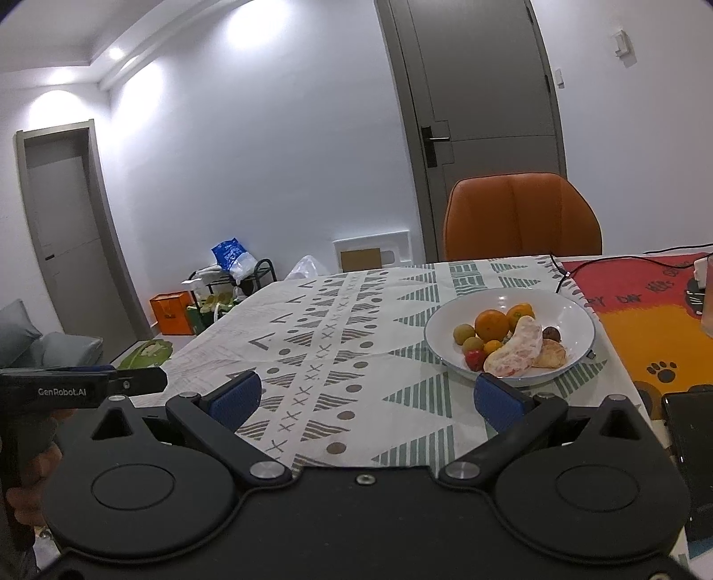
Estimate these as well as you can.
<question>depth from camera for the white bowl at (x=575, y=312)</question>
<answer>36.2 cm.</answer>
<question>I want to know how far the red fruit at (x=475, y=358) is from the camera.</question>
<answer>Depth: 35.0 cm.</answer>
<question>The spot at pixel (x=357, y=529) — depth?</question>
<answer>4.2 cm or so.</answer>
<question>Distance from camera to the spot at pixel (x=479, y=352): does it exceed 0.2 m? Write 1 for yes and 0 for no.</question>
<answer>1</answer>
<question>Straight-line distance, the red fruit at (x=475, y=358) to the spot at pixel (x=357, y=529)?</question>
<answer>Around 33.3 cm.</answer>
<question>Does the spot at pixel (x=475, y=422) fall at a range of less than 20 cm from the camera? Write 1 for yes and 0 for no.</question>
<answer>0</answer>
